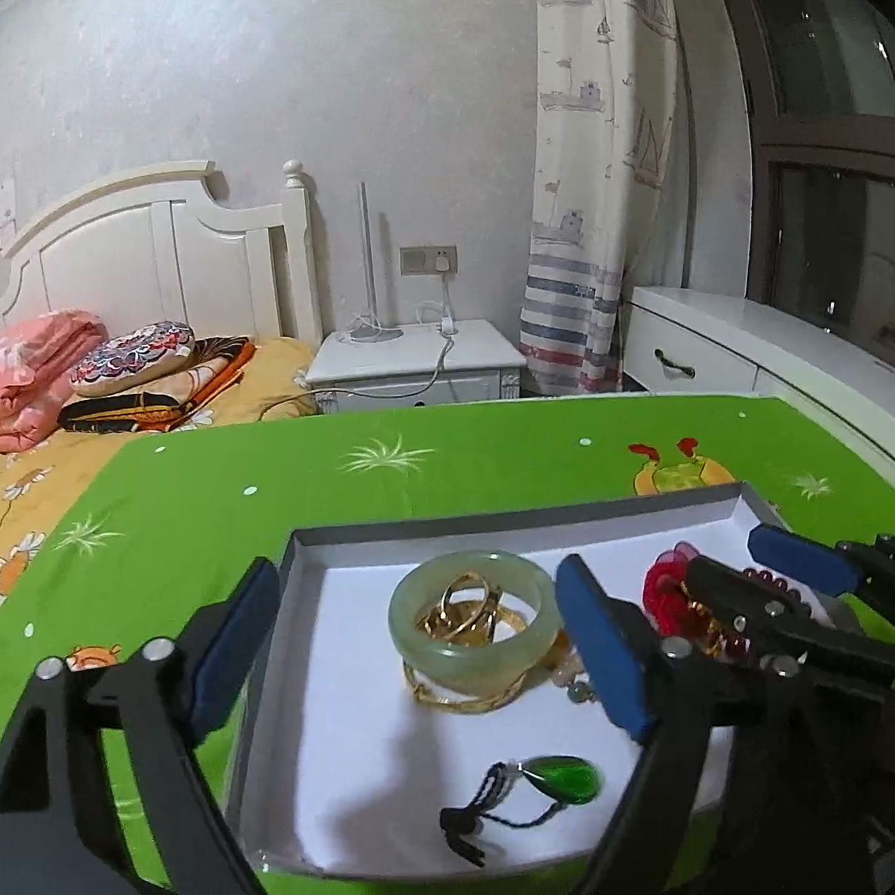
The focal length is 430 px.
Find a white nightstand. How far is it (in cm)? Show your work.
Location: (482, 367)
Edge pixels: (307, 374), (522, 357)
Apparent size = sqrt((522 - 307)^2 + (374 - 357)^2) = 216 px
Physical size ≈ 51.8 cm
Depth = focal length * physical size / apparent size = 430 * 51.8 / 216 = 103.1 cm
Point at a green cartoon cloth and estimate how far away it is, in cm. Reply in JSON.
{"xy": [169, 527], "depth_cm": 26.8}
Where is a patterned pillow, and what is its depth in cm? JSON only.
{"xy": [134, 359], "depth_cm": 82.8}
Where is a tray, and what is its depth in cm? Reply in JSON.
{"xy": [344, 772], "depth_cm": 13.1}
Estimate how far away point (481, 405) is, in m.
0.40
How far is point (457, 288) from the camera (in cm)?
125.2
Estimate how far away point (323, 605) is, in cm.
20.7
